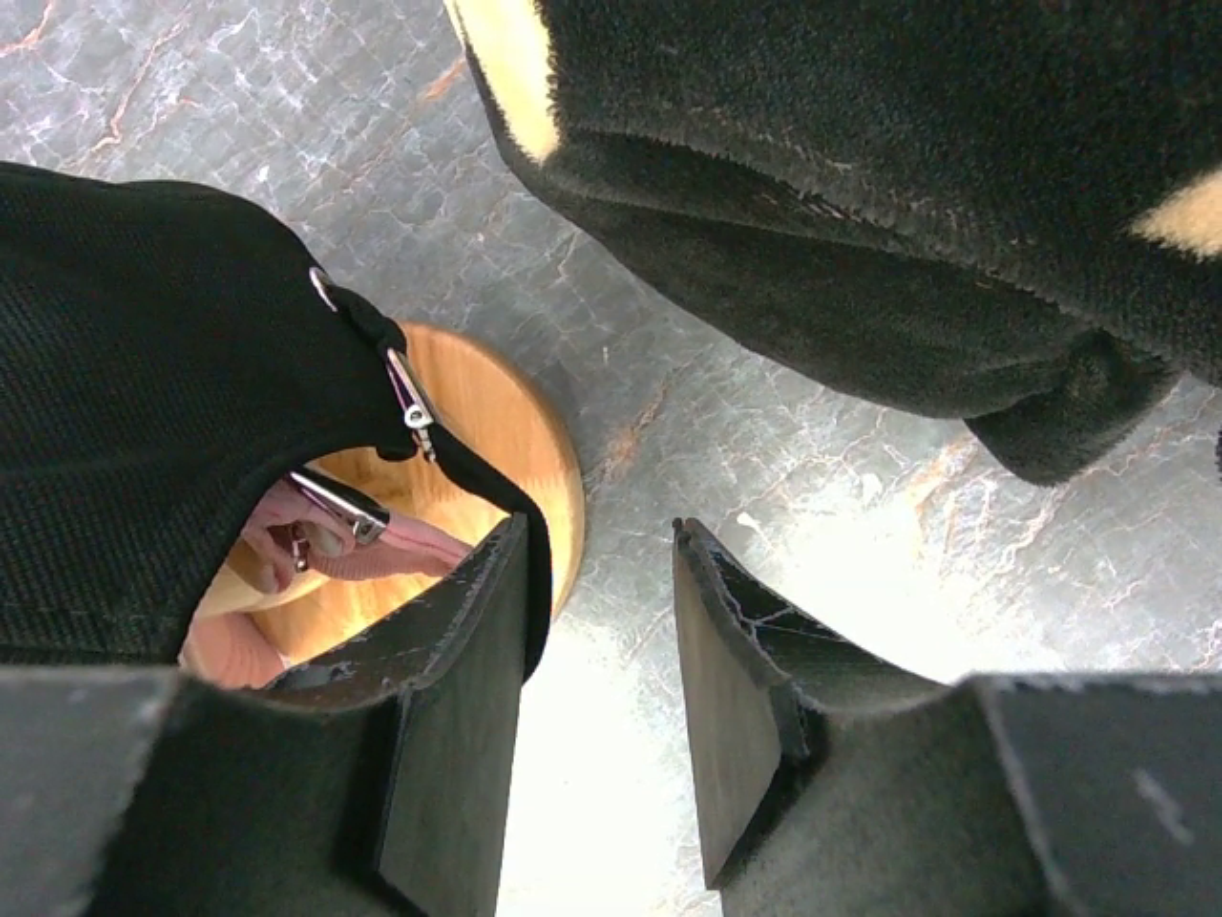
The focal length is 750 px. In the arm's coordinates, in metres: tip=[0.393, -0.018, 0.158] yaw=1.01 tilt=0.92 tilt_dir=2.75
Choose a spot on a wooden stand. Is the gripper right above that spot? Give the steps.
Wooden stand: pixel (489, 405)
Where the gripper would land: (683, 508)
Offset right in the picture ≈ -0.072 m
Offset up in the picture ≈ 0.039 m
Picture right, in the arm's axes = (cos(yaw), sin(yaw)) = (cos(1.01), sin(1.01)) = (0.532, 0.847)
Picture up, in the arm's axes = (-sin(yaw), cos(yaw)) = (-0.847, 0.532)
Move = offset right × picture right + offset up × picture up = -0.072 × (0.532, 0.847) + 0.039 × (-0.847, 0.532) = (-0.071, -0.040) m
Goal = tip + move = (0.393, -0.018) + (-0.071, -0.040) = (0.322, -0.058) m
Length of the move = √((-0.071)² + (-0.040)²) = 0.081 m
Lined up (within 0.02 m)? 0.081 ≥ 0.02, so no
